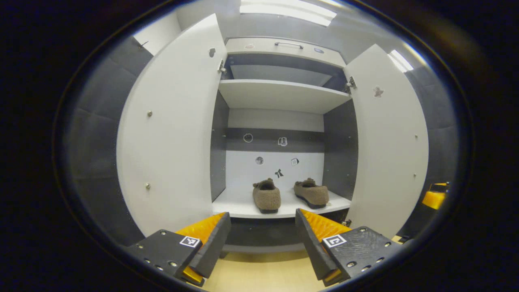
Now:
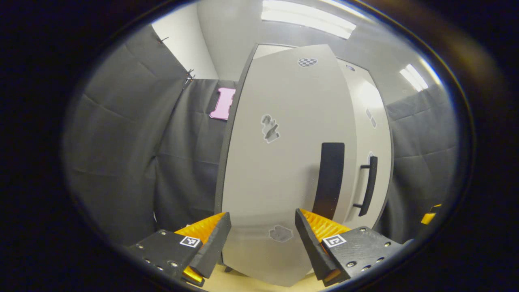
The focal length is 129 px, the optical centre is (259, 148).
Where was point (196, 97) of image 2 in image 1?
hidden
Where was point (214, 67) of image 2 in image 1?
hidden
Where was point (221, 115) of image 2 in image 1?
hidden
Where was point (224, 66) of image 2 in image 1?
hidden
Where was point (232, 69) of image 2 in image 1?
hidden
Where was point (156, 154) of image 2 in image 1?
hidden
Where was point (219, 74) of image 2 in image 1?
hidden
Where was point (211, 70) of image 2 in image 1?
hidden
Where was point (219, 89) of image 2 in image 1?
hidden
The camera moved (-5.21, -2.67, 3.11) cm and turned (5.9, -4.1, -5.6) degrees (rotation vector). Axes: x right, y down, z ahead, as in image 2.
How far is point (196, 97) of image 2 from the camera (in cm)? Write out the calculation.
Same point in image 1: hidden, so can't triangulate
Depth by eye: about 108.9 cm
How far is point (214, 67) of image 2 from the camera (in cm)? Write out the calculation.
Same point in image 1: hidden, so can't triangulate
Depth by eye: about 236.6 cm
